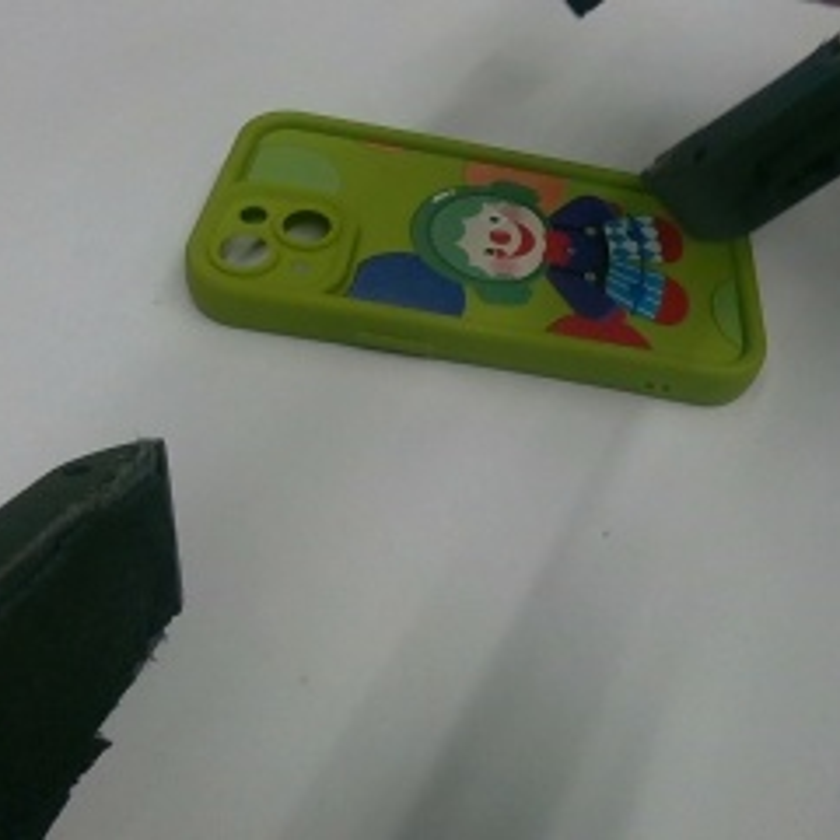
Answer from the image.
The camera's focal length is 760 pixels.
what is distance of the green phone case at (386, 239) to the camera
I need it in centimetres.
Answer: 20
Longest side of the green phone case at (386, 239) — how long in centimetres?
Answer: 15
